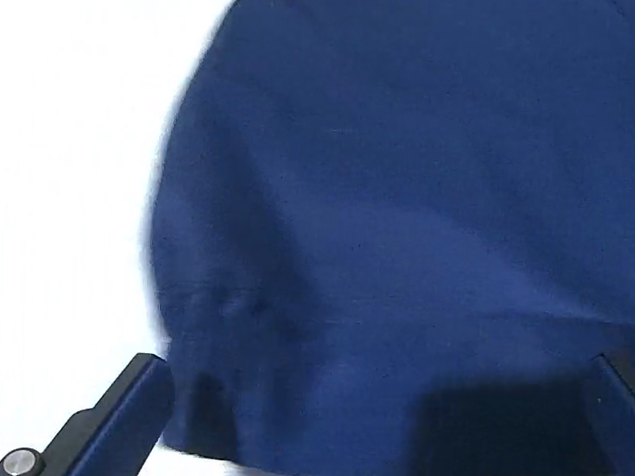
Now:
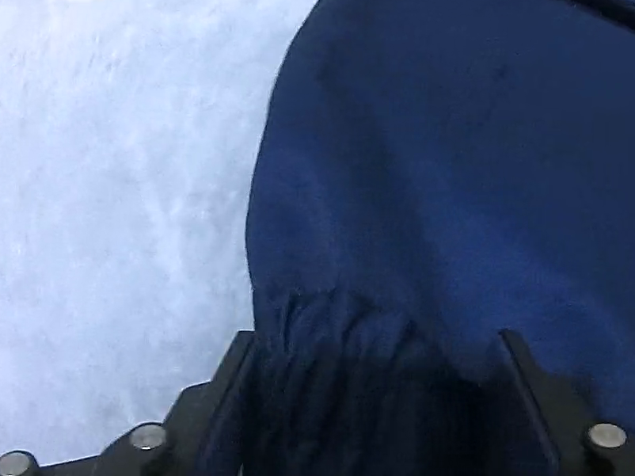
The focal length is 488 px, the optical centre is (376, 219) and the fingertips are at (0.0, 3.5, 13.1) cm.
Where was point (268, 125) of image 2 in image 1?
[162, 175]
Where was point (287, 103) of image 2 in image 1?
[176, 152]
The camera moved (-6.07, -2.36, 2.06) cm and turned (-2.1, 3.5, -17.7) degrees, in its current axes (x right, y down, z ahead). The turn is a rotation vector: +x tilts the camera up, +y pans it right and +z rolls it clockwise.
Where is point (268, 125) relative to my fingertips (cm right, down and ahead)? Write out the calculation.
In image 1: (162, 175)
Lens distortion: too large to triangulate
Estimated depth ≈ 15.4 cm
Right of the camera ≈ -3.5 cm
Down from the camera ≈ -3.1 cm
Offset = (right, down, depth) − fingertips = (-3.5, -3.1, 15.4) − (0.0, 3.5, 13.1) = (-3.5, -6.6, 2.3) cm
Between the fingers? no
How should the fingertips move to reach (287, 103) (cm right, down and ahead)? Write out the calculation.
In image 1: (176, 152)
Lens distortion: too large to triangulate
Estimated depth ≈ 16.0 cm
Right of the camera = (x − centre x) × depth / focal length = (287 − 376) × 16.0 / 488 = -2.9 cm
Down from the camera = (y − centre y) × depth / focal length = (103 − 219) × 16.0 / 488 = -3.8 cm
Offset = (right, down, depth) − fingertips = (-2.9, -3.8, 16.0) − (0.0, 3.5, 13.1) = (-2.9, -7.3, 2.9) cm
Between the fingers? no
